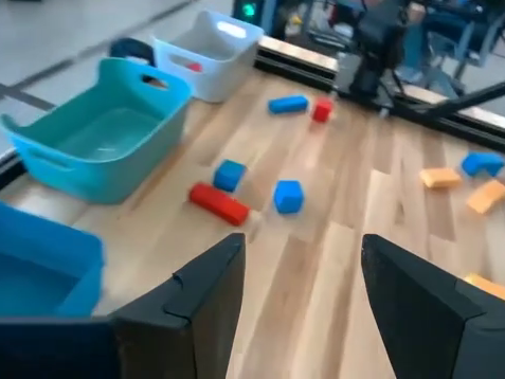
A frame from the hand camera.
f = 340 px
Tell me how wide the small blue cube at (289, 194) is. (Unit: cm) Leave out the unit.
3.8
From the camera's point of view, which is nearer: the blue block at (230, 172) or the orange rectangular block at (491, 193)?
blue block
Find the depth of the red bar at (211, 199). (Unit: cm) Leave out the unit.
41.4
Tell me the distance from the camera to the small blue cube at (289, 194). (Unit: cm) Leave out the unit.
42.6
